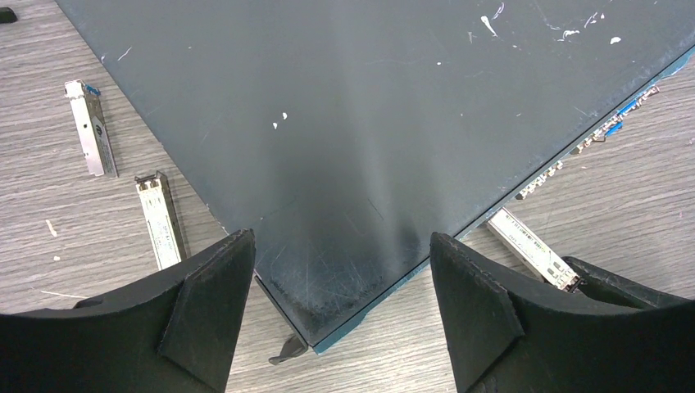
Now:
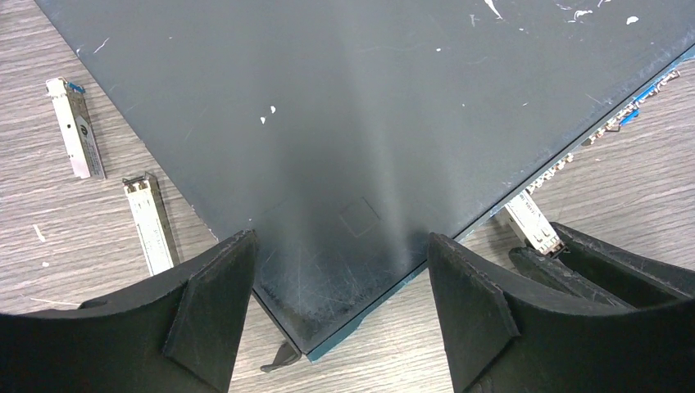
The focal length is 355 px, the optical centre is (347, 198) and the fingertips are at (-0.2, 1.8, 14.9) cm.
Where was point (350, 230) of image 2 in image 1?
[355, 229]
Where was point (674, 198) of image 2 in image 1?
[654, 204]
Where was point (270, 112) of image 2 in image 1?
[282, 118]
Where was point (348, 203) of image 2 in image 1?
[355, 204]
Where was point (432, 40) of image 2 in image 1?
[433, 55]
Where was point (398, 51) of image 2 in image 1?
[401, 64]
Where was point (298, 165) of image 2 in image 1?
[307, 168]
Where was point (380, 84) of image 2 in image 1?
[384, 95]
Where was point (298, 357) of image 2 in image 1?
[305, 349]
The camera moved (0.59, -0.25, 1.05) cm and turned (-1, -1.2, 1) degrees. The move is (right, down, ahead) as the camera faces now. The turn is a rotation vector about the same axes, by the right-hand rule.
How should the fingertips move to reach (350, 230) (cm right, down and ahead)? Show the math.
Match in image 1: (355, 229)
Lens distortion: small
Without the rotation = (355, 229) rotated by (1, 1.2, -1) degrees = (363, 223)
Parallax in x = 363 - 350 = 13 px
Pixels from centre = 363 - 347 = 16 px
Depth = (focal length · move right - pixels from centre · move ahead) / parallax = (355 · 0.59 - 16 · 1.05) / 13 = (209.45 - 16.8) / 13 = 192.65 / 13 = 14.8 cm
Right of the camera = (x - centre x) · depth / focal length = (350 - 347) · 14.8 / 355 = 0.1 cm
Down from the camera = (y - centre y) · depth / focal length = (230 - 198) · 14.8 / 355 = 1.3 cm
From the fingertips = (right, down, depth) - fingertips = (0.1, 1.3, 14.8) - (-0.2, 1.8, 14.9) = (0.3, -0.5, -0.1) cm
Would closing now pinch that exact spot? yes
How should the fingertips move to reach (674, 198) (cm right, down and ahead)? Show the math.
Match in image 1: (654, 204)
Lens distortion: small
Without the rotation = (654, 204) rotated by (1, 1.2, -1) degrees = (667, 192)
Parallax in x = 667 - 674 = -7 px, too small to triangulate
Depth ≈ 20.1 cm
Right of the camera ≈ 18.7 cm
Down from the camera ≈ 0.0 cm
From the fingertips = (right, down, depth) - fingertips = (18.7, 0.0, 20.1) - (-0.2, 1.8, 14.9) = (18.9, -1.8, 5.2) cm
Would closing now pinch that exact spot? no
